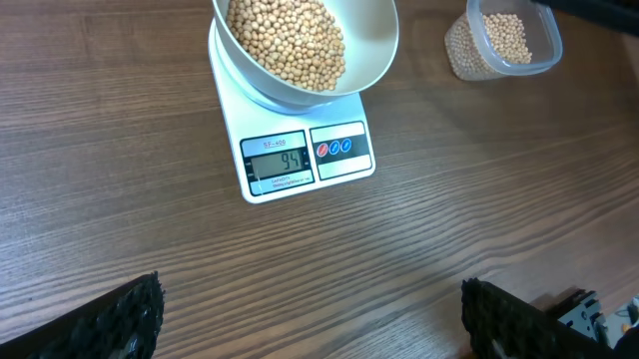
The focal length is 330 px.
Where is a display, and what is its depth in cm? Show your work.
Pixel: (281, 164)
Edge pixels: (252, 169), (300, 159)
Apparent size = √((300 − 252)² + (169 − 159)²) = 49 px
Actual size ≈ 4.9 cm
Depth = focal length × actual size / apparent size = 330 × 4.9 / 49 = 33.0 cm
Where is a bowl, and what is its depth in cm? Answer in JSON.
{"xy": [366, 20], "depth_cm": 32.2}
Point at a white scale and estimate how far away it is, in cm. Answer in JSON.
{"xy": [303, 150], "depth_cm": 32.8}
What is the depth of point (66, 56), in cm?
27.6
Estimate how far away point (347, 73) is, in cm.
33.0
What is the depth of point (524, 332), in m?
0.07
